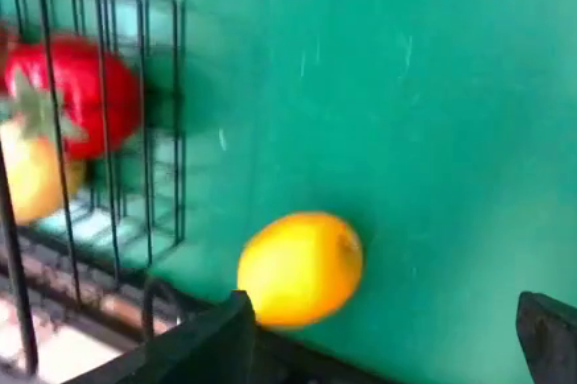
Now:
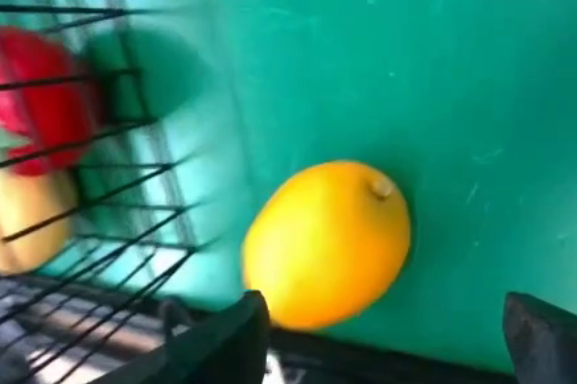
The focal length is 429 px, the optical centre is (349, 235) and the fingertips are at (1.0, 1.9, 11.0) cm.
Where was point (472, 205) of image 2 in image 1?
[405, 264]
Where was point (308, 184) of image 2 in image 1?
[300, 228]
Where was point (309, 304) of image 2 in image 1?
[281, 311]
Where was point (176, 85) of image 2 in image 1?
[205, 114]
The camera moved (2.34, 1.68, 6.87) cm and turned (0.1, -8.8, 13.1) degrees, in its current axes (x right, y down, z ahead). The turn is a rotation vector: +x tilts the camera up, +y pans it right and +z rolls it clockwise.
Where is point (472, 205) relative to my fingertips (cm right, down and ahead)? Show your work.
Same point in image 1: (405, 264)
Lens distortion: small
With the camera's turn undone = (405, 264) rotated by (-0.1, 8.8, -13.1) degrees = (479, 244)
Parallax in y = 244 - 205 = 39 px
Pixels from centre = 244 - 235 = 9 px
Depth = (focal length * move down - pixels from centre * move ahead) / parallax = (429 * 1.68 - 9 * 6.87) / 39 = (720.72 - 61.83) / 39 = 658.89 / 39 = 16.9 cm
Right of the camera = (x - centre x) * depth / focal length = (472 - 349) * 16.9 / 429 = 4.8 cm
Down from the camera = (y - centre y) * depth / focal length = (205 - 235) * 16.9 / 429 = -1.2 cm
Offset = (right, down, depth) - fingertips = (4.8, -1.2, 16.9) - (1.0, 1.9, 11.0) = (3.8, -3.1, 5.9) cm
Between the fingers? no
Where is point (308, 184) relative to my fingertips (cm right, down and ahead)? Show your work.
Same point in image 1: (300, 228)
Lens distortion: small
With the camera's turn undone = (300, 228) rotated by (-0.1, 8.8, -13.1) degrees = (365, 233)
Parallax in x = 365 - 308 = 57 px
Pixels from centre = 365 - 349 = 16 px
Depth = (focal length * move right - pixels from centre * move ahead) / parallax = (429 * 2.34 - 16 * 6.87) / 57 = (1003.86 - 109.92) / 57 = 893.94 / 57 = 15.7 cm
Right of the camera = (x - centre x) * depth / focal length = (308 - 349) * 15.7 / 429 = -1.5 cm
Down from the camera = (y - centre y) * depth / focal length = (184 - 235) * 15.7 / 429 = -1.9 cm
Offset = (right, down, depth) - fingertips = (-1.5, -1.9, 15.7) - (1.0, 1.9, 11.0) = (-2.5, -3.8, 4.7) cm
Between the fingers? no
